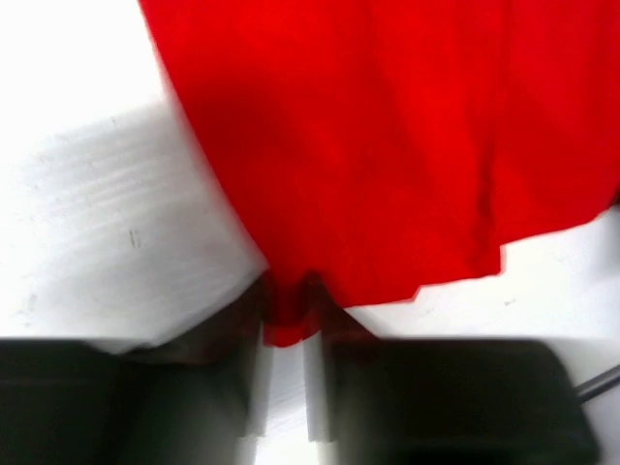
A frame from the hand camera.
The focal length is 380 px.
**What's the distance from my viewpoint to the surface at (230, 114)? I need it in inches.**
I'd say 4.8 inches.

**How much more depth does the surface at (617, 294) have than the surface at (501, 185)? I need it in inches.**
Approximately 2.8 inches.

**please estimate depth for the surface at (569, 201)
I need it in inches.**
It's 7.2 inches away.

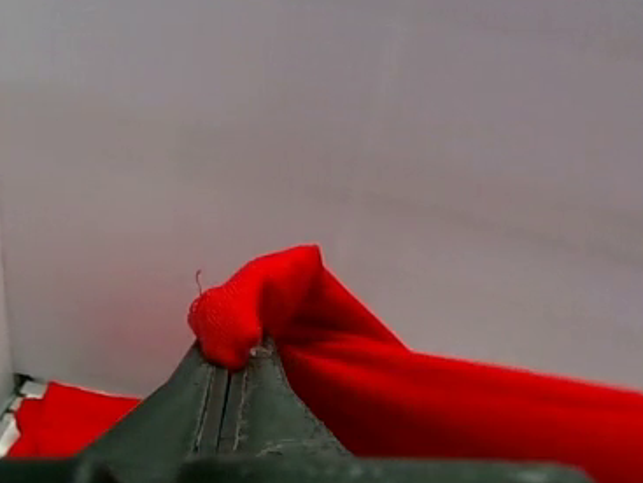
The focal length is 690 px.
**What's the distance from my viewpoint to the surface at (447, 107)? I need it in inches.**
I'd say 25.4 inches.

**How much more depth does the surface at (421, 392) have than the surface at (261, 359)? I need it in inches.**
Approximately 1.0 inches.

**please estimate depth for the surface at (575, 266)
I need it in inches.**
It's 28.0 inches away.

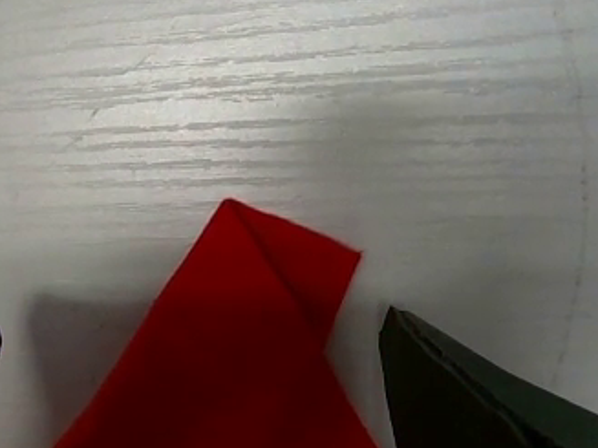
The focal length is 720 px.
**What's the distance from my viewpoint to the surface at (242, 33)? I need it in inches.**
I'd say 5.9 inches.

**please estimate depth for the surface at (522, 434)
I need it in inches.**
It's 3.4 inches away.

